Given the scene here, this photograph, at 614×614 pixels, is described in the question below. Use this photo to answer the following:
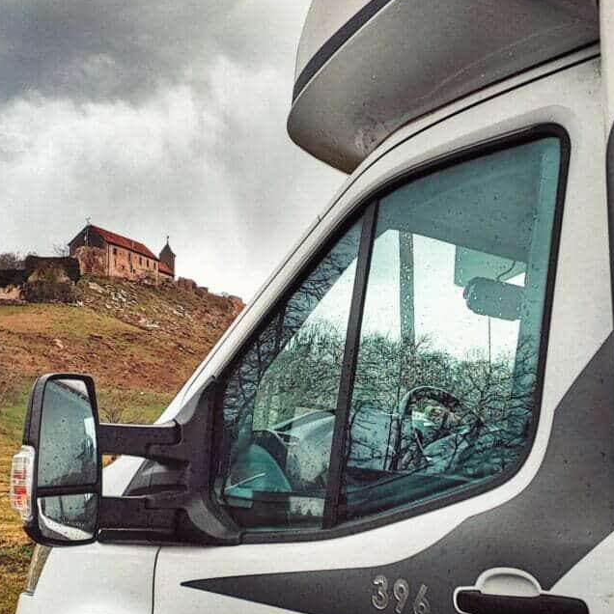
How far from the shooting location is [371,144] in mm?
1609

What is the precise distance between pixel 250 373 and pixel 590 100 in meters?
0.76

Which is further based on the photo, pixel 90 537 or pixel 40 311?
pixel 40 311

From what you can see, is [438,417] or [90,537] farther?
[90,537]

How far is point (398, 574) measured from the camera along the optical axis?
117 cm

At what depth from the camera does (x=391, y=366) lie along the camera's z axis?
1.36 m

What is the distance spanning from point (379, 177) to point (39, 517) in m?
0.80

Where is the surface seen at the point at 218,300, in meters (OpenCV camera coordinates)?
(-1.74, -0.12, 17.25)

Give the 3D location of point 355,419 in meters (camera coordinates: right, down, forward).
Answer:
(0.08, 0.18, 1.38)

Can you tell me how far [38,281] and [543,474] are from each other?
15492mm

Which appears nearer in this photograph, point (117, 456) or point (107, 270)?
point (117, 456)

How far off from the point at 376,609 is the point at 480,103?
0.74 meters

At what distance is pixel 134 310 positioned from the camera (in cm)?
1625

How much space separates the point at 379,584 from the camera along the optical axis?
3.92 feet

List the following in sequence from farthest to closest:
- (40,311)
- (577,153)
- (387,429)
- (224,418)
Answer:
(40,311)
(224,418)
(387,429)
(577,153)

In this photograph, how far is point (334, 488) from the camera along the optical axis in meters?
1.38

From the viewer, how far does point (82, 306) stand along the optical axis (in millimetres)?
16042

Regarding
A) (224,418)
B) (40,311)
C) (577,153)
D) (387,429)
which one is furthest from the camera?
(40,311)

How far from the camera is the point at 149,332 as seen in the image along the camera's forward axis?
15782 millimetres

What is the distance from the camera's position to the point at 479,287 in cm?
127

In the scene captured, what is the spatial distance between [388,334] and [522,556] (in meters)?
0.45

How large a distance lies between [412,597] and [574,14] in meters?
0.77

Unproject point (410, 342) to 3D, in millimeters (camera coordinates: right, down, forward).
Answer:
(158, 54, 1338)
